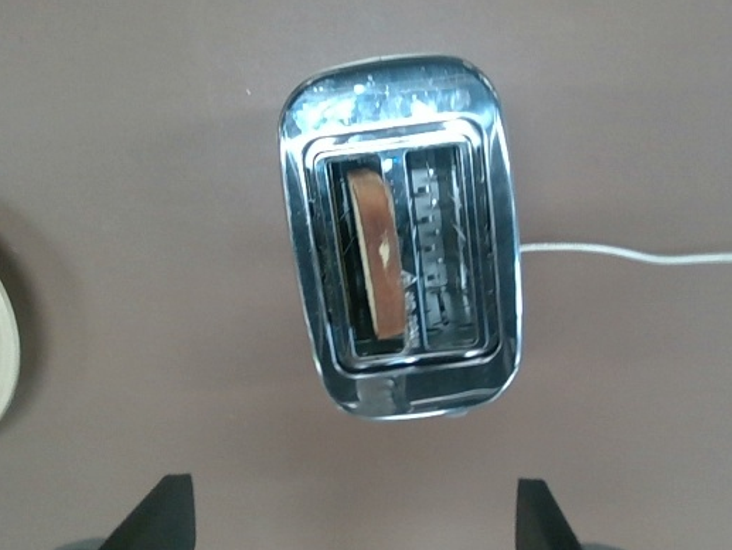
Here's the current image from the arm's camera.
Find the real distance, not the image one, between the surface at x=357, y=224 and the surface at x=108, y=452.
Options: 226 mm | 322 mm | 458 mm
458 mm
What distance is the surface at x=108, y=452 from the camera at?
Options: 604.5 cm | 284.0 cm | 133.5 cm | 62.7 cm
62.7 cm
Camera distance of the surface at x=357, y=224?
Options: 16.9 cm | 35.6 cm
35.6 cm
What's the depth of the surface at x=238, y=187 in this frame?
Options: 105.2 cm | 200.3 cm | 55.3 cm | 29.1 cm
55.3 cm
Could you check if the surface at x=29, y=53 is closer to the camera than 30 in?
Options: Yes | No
Yes
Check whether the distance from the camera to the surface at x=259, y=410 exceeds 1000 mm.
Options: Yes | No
No
